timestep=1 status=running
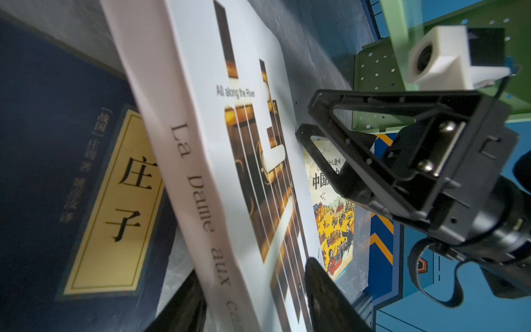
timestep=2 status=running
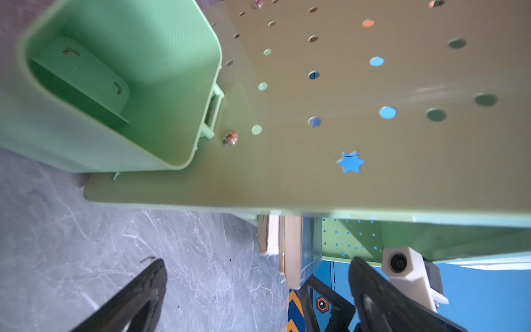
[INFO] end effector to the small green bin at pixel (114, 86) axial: 0.103 metres
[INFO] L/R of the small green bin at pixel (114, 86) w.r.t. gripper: left
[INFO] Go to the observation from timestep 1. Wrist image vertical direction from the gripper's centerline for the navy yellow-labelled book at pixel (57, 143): up
